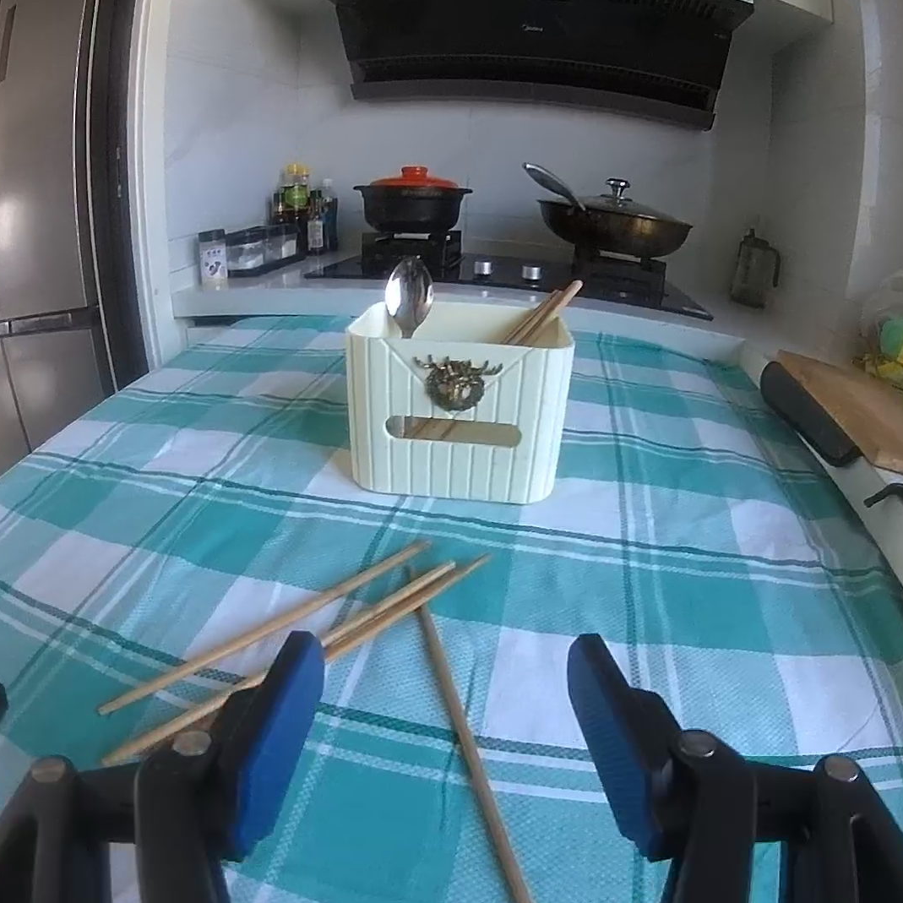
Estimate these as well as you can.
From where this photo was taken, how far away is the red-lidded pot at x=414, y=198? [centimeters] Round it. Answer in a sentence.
The scene depth at the red-lidded pot at x=414, y=198 is 90 centimetres.
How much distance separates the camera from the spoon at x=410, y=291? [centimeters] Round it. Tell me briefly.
The spoon at x=410, y=291 sits 42 centimetres from the camera.
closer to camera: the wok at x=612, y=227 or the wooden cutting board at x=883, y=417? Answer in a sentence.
The wok at x=612, y=227 and the wooden cutting board at x=883, y=417 differ in depth, and the closer of them is the wooden cutting board.
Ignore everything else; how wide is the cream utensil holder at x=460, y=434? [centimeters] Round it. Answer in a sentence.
Side to side, the width of the cream utensil holder at x=460, y=434 is about 15 centimetres.
